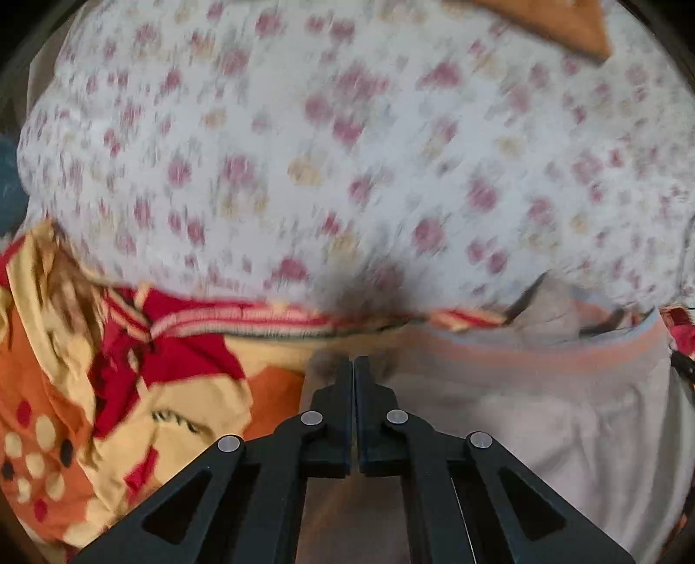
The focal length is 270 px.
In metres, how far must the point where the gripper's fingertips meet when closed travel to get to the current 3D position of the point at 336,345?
0.073

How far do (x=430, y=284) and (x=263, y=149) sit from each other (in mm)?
171

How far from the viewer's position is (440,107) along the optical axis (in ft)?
0.534

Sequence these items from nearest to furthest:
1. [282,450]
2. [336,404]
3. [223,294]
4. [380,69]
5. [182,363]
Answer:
[282,450]
[336,404]
[380,69]
[182,363]
[223,294]

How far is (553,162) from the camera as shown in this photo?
17.0cm

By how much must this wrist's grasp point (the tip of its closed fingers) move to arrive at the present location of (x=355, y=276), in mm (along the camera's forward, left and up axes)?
(78, -4, 51)

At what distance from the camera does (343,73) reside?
155 mm

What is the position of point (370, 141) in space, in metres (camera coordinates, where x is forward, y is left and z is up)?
(0.173, -0.014, 0.114)

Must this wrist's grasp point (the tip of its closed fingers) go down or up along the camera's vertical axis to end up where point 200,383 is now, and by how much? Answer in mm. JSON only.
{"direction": "down", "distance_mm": 35}

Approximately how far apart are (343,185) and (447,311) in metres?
0.136

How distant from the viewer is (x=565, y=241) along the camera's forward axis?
0.187 metres

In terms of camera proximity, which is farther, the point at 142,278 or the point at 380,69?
the point at 142,278

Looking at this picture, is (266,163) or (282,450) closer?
(282,450)

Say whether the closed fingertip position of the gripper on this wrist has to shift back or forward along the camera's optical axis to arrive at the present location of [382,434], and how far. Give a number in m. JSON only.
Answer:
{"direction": "back", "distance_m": 0.058}

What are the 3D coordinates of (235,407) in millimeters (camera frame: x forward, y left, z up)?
(169, 84, -81)

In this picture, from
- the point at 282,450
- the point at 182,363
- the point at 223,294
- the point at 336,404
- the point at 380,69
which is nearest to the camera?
the point at 282,450

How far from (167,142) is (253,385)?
0.231 m

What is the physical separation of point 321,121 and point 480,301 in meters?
0.199

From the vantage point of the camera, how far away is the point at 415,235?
0.636 feet

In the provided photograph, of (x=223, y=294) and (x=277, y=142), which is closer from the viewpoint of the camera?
(x=277, y=142)

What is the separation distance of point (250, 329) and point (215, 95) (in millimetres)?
212

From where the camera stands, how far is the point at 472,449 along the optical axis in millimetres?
60

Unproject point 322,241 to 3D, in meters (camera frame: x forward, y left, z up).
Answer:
(0.198, 0.022, 0.042)

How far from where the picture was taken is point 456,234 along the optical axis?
192 mm

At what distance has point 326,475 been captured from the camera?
64mm

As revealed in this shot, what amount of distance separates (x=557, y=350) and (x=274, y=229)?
24.6cm

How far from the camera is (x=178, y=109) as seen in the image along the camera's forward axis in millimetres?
163
